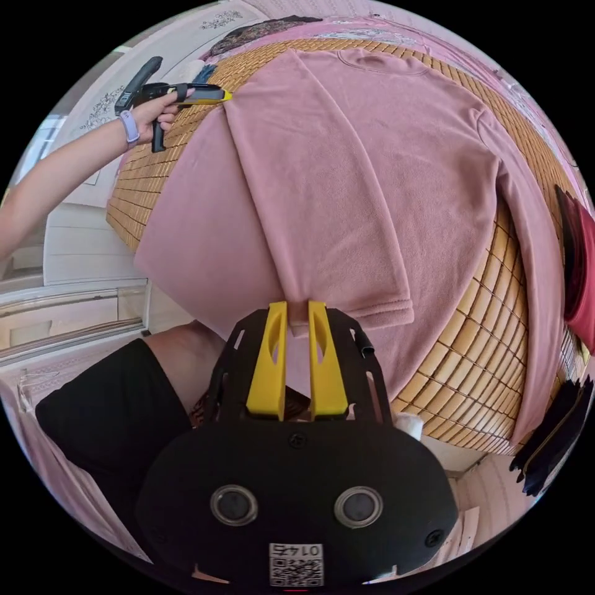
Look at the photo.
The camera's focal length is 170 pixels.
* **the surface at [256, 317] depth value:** 10cm
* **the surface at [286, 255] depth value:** 14cm
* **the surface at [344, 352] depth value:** 8cm
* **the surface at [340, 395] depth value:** 6cm
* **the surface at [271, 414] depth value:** 6cm
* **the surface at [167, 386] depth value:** 20cm
